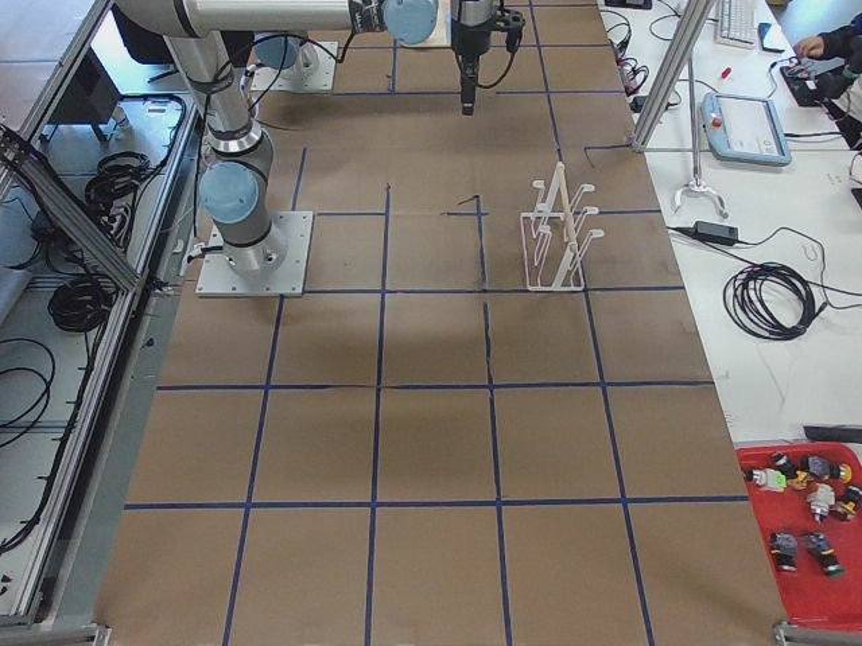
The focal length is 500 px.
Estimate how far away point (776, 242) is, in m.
1.331
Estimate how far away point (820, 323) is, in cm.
120.9
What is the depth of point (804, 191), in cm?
142.4
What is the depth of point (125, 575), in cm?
88.6
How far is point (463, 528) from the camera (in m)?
0.923
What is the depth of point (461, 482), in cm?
96.3
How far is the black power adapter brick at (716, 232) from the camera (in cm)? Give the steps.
Real size: about 11.9 cm
Edges: (694, 229), (738, 235)
Size in the image = sqrt((738 - 694)^2 + (235 - 229)^2) = 44 px
Depth = focal length * real size / size in the image = 500 * 11.9 / 44 = 135.2 cm
